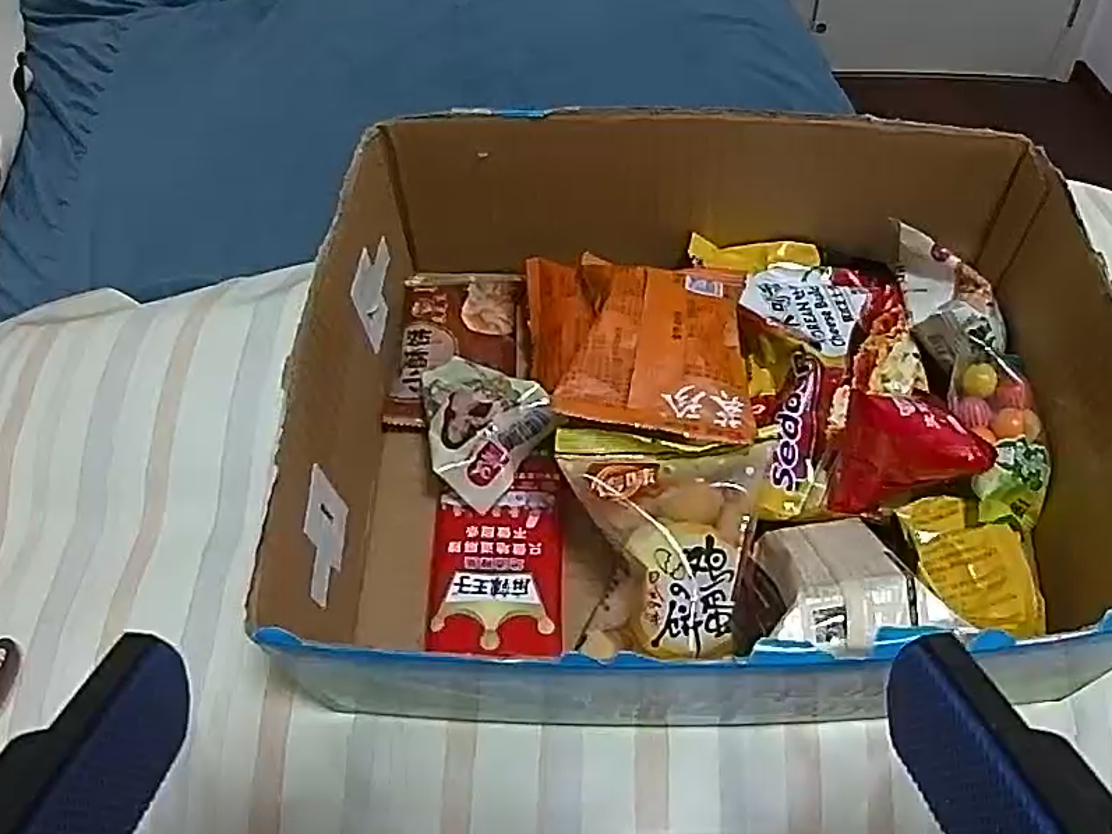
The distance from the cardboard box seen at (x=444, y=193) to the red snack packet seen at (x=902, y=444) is 9.0 inches.
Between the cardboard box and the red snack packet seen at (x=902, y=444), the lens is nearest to the red snack packet.
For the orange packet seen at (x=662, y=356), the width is 2.5 inches.
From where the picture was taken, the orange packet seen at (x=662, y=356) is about 12.9 inches away.
